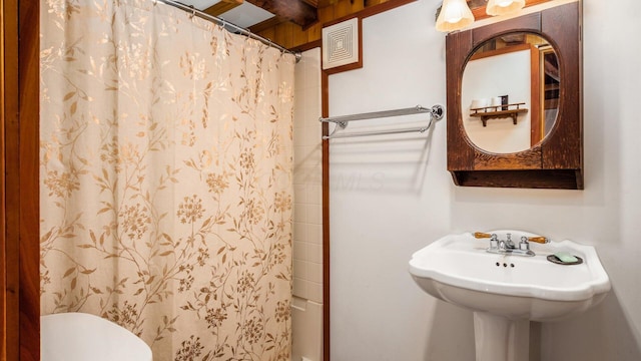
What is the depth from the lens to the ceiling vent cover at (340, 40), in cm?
186.4
